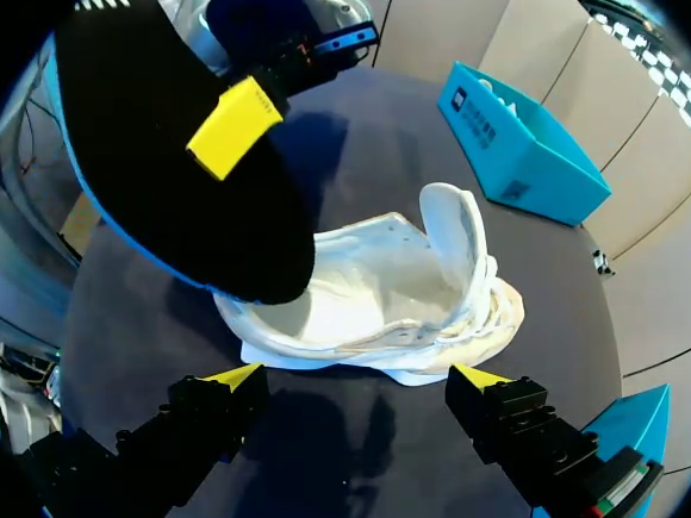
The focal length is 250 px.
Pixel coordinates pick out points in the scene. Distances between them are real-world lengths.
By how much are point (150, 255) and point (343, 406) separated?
20.0 cm

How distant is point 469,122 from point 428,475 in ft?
1.862

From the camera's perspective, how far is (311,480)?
157mm

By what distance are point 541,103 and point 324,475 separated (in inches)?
96.91

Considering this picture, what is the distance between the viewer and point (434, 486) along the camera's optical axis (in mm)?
159

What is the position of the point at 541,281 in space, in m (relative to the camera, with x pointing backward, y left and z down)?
(-0.299, -0.301, 0.029)

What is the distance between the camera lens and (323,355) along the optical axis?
0.462ft

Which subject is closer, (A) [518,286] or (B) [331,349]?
(B) [331,349]

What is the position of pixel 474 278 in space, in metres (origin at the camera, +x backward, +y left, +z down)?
(-0.091, -0.052, 0.007)

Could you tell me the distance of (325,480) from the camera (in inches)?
6.25

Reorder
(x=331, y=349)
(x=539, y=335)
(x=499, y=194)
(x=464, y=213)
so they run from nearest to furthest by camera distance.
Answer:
(x=464, y=213) < (x=331, y=349) < (x=539, y=335) < (x=499, y=194)

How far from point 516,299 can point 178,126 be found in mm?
284

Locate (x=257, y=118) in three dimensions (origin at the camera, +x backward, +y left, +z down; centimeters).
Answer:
(-8.8, 3.7, -5.9)

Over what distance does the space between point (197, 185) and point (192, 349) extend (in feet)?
0.633

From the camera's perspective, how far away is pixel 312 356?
14.2 cm

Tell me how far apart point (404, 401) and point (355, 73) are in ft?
2.557

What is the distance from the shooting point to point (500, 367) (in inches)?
9.02

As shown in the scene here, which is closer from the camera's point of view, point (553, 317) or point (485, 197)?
point (553, 317)

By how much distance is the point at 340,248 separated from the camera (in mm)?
183

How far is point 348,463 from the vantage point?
0.170 meters

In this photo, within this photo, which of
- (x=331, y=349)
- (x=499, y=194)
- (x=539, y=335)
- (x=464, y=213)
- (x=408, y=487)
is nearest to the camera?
(x=464, y=213)

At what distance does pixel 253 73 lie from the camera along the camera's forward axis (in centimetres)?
8.0

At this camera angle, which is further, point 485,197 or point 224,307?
point 485,197
